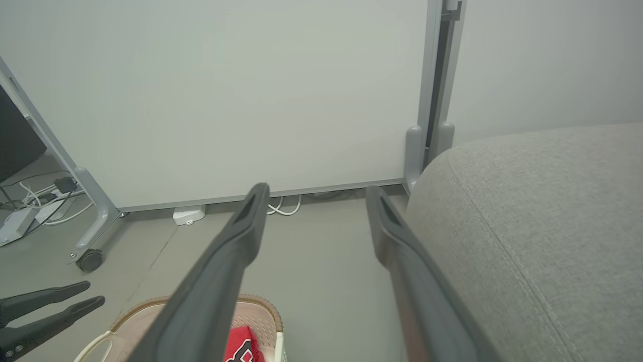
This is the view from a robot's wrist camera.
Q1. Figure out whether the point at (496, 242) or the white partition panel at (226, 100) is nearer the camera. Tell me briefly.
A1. The point at (496, 242) is nearer the lens.

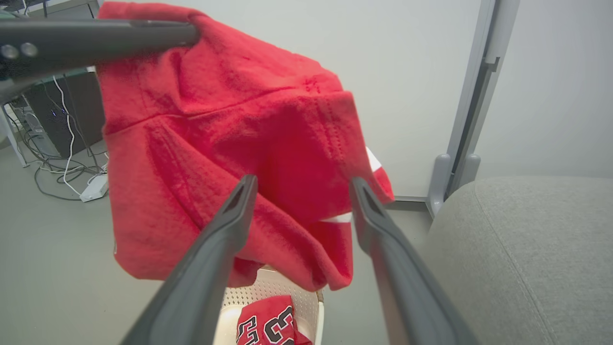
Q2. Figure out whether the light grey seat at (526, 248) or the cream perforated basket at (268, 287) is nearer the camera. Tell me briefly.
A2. The light grey seat is nearer the lens.

